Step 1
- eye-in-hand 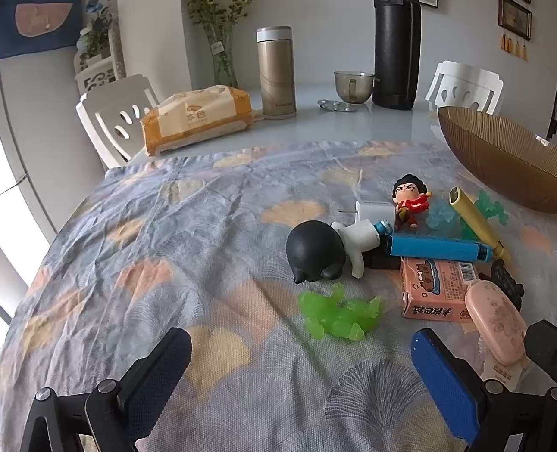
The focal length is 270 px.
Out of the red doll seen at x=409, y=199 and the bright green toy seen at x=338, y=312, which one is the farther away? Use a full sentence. Of the pair the red doll seen at x=409, y=199 and the bright green toy seen at x=338, y=312, the one farther out is the red doll.
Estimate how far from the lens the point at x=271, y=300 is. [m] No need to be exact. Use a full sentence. From where the picture was taken, the point at x=271, y=300 is about 0.16 m away.
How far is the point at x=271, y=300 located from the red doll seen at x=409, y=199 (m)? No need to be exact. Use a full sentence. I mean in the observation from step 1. From the point at x=271, y=300 to the red doll seen at x=409, y=199 it is 0.14 m.
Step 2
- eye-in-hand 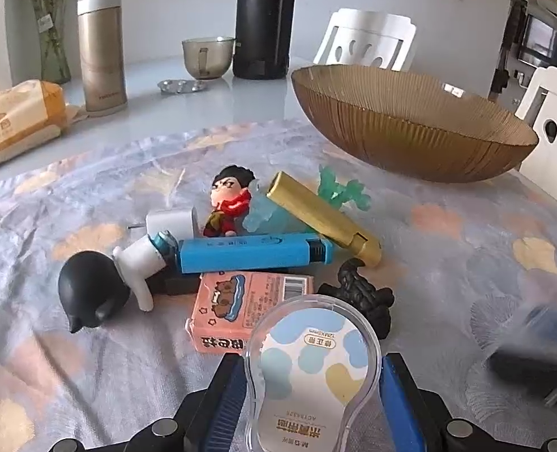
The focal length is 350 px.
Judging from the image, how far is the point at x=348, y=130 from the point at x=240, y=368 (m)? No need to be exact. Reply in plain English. Straight-line distance, the point at x=348, y=130 to the point at x=240, y=368: 0.21 m.
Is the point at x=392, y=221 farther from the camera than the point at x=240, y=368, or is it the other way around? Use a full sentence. Between the point at x=392, y=221 and the point at x=240, y=368, the one lying at greater depth is the point at x=392, y=221.
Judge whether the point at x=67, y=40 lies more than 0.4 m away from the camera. yes
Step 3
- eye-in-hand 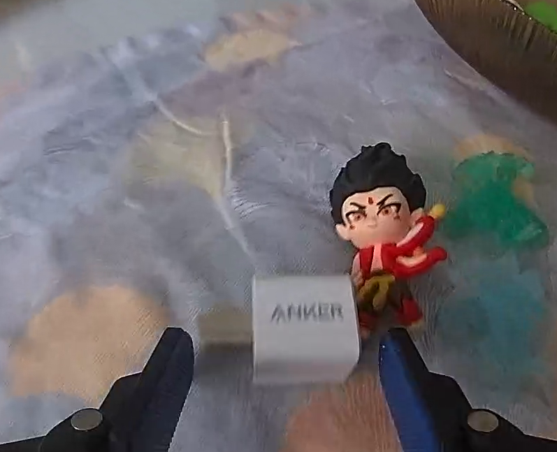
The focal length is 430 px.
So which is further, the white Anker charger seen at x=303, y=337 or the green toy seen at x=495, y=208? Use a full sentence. When the white Anker charger seen at x=303, y=337 and the green toy seen at x=495, y=208 are compared by camera distance, the farther is the green toy.
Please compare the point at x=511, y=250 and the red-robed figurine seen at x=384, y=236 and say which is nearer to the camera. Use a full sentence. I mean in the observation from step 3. Comparing the point at x=511, y=250 with the red-robed figurine seen at x=384, y=236, the nearer to the camera is the red-robed figurine seen at x=384, y=236.
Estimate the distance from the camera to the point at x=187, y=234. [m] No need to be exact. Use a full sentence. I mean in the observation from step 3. The image puts the point at x=187, y=234 at a depth of 0.15 m.
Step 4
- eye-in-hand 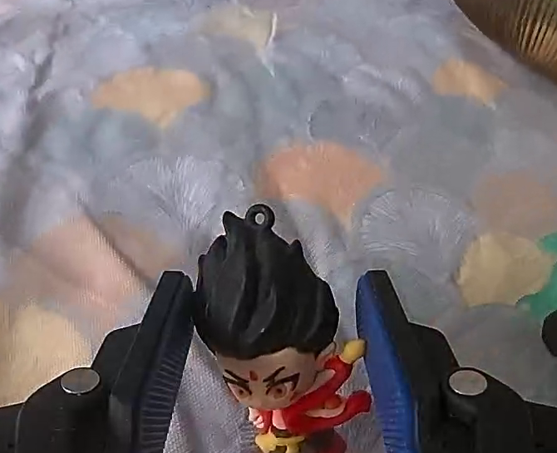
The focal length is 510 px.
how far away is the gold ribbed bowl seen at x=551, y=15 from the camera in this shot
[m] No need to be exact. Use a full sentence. The distance between the camera and the gold ribbed bowl seen at x=551, y=15 comes out to 0.24 m.
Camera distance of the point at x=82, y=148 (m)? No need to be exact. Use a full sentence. From the viewpoint of this photo, the point at x=82, y=148 is 0.20 m away.
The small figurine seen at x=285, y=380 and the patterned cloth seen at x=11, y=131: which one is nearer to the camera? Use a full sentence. Out of the small figurine seen at x=285, y=380 and the patterned cloth seen at x=11, y=131, closest to the camera is the small figurine.
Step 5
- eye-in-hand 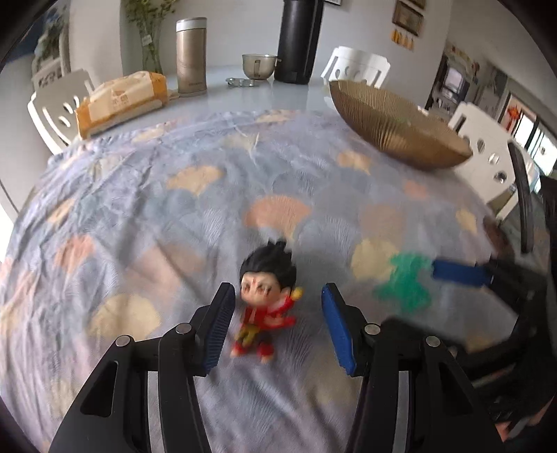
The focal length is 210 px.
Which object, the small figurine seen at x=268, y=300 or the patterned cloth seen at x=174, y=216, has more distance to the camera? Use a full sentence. Of the small figurine seen at x=268, y=300 and the patterned cloth seen at x=174, y=216, the more distant from the viewpoint is the patterned cloth.
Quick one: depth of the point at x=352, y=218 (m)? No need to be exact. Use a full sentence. The distance between the lens and the point at x=352, y=218 is 0.18 m.
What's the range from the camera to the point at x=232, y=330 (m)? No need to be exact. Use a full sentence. In this image, the depth of the point at x=232, y=330 is roughly 0.11 m.
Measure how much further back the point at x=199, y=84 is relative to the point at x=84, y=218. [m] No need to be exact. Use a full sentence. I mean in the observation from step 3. The difference in camera distance, the point at x=199, y=84 minus the point at x=84, y=218, is 0.05 m.
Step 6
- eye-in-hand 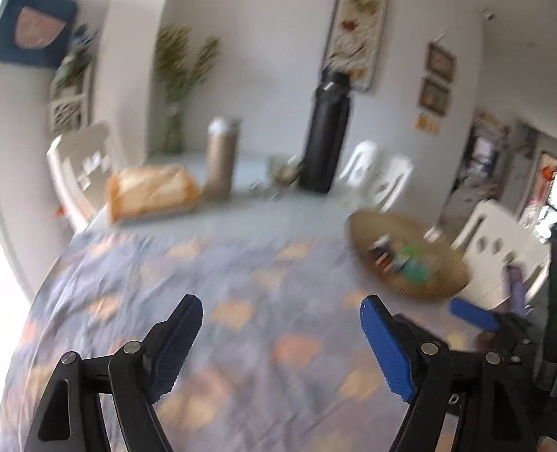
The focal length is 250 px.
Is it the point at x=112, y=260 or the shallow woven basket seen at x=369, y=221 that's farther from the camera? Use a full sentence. Between the shallow woven basket seen at x=369, y=221 and the point at x=112, y=260, the one that lies farther from the camera is the shallow woven basket seen at x=369, y=221.
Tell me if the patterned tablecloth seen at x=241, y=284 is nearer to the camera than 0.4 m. yes
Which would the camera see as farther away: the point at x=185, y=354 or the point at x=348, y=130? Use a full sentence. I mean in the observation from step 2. Looking at the point at x=185, y=354 and the point at x=348, y=130, the one further back is the point at x=348, y=130.
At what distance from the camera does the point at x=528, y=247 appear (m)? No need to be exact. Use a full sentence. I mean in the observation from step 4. The camera is separated from the point at x=528, y=247 by 0.21 m.
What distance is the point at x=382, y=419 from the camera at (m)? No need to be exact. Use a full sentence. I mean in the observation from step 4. The camera sees the point at x=382, y=419 at a depth of 0.09 m.
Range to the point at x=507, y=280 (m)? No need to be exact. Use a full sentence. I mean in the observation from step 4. From the lens, the point at x=507, y=280 is about 0.19 m away.
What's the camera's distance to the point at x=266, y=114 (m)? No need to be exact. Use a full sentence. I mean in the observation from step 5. Along the camera's viewing axis, the point at x=266, y=114 is 0.31 m out.
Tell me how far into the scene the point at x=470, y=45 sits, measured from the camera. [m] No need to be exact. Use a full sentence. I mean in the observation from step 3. Looking through the camera, the point at x=470, y=45 is about 0.19 m away.
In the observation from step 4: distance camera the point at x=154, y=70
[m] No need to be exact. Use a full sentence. The image puts the point at x=154, y=70 at a depth of 0.24 m.
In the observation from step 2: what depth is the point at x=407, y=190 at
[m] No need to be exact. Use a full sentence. The point at x=407, y=190 sits 0.29 m from the camera.
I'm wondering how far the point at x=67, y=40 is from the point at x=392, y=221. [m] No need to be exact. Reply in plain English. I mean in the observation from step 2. Straight-line distance, the point at x=392, y=221 to the point at x=67, y=40: 0.99 m.
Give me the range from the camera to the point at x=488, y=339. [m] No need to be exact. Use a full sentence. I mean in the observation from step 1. Looking through the camera, the point at x=488, y=339 is about 0.10 m away.
